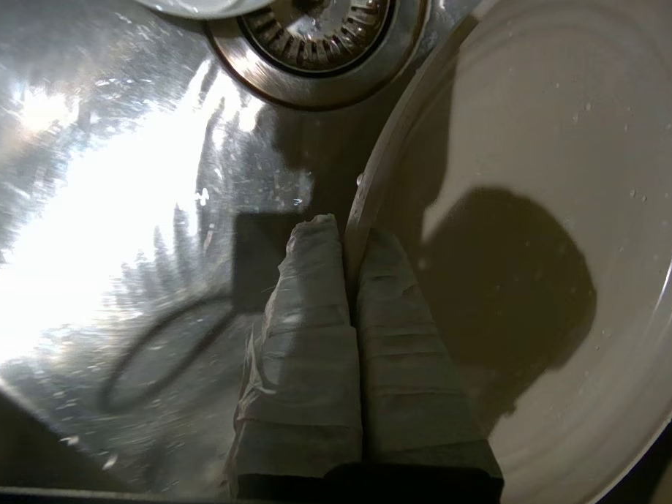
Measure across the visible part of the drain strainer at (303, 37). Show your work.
True size ≈ 6.3 cm
Edges: (248, 37), (379, 37)
Size in pixels = 379 − 248 = 131 px
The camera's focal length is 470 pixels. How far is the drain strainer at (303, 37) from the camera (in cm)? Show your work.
Depth = focal length × true size / size in pixels = 470 × 6.3 / 131 = 22.6 cm
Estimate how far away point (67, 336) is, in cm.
24.9
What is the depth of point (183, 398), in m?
0.267
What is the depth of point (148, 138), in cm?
23.4
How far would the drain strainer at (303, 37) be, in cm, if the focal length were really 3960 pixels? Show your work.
Depth = focal length × true size / size in pixels = 3960 × 6.3 / 131 = 190.4 cm
